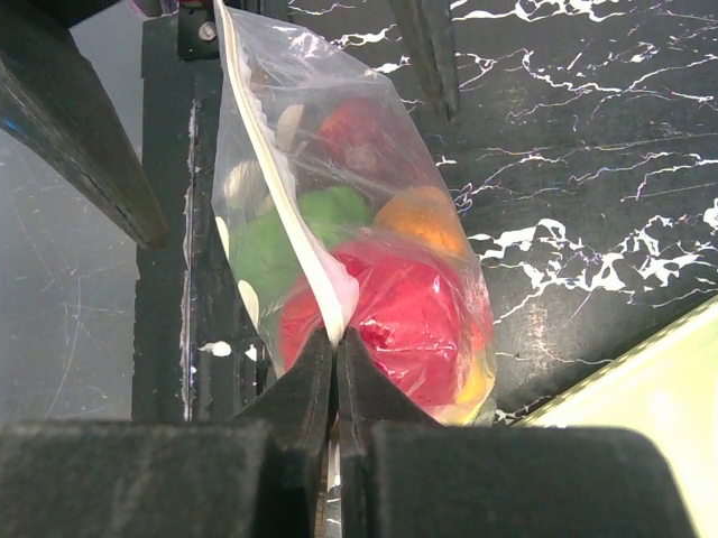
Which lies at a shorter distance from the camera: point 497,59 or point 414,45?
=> Point 414,45.
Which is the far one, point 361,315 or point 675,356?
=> Point 675,356.
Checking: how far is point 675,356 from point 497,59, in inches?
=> ~10.3 inches.
